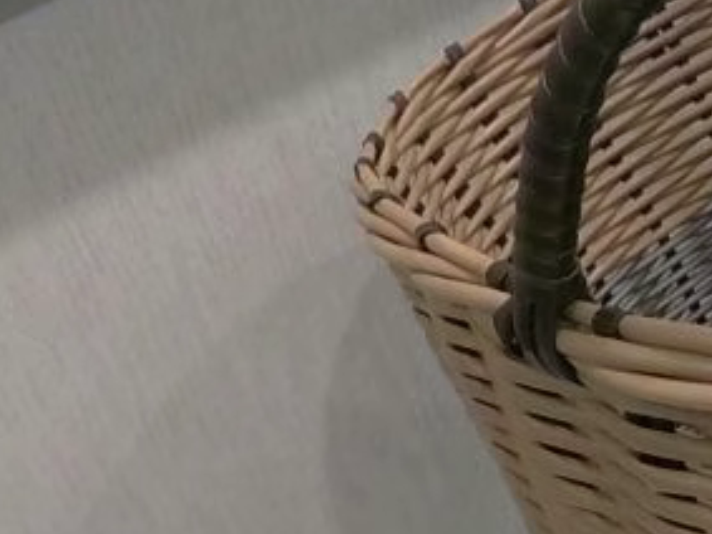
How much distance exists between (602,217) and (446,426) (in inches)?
8.76

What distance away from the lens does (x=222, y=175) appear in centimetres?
52.0

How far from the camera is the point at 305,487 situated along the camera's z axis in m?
0.592

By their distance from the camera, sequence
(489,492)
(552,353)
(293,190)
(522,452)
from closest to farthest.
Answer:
1. (552,353)
2. (522,452)
3. (293,190)
4. (489,492)

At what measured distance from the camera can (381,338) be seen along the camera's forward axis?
23.18 inches

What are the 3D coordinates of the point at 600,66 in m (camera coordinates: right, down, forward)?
(0.037, -0.030, 0.164)

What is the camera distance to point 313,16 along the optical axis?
0.521m

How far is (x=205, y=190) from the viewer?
20.38 inches

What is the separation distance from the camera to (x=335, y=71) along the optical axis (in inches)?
21.03

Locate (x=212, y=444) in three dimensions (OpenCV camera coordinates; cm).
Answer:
(-8.2, 10.1, 55.7)

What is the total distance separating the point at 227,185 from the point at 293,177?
3.7 centimetres

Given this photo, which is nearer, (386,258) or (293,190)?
(386,258)

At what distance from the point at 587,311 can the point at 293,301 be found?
36.6 centimetres

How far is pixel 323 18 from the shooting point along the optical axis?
0.524 meters

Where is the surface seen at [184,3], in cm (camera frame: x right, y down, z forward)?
(-8.3, -12.6, 49.0)

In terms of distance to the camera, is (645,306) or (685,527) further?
(645,306)

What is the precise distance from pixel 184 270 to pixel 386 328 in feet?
0.429

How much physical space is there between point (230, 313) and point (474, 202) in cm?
18.4

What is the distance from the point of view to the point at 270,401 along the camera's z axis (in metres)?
0.566

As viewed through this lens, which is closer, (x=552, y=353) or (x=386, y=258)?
(x=552, y=353)

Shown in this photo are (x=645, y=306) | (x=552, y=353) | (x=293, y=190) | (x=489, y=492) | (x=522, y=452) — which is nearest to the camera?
(x=552, y=353)

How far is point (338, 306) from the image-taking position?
571mm

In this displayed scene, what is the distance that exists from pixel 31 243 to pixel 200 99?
11.1 cm
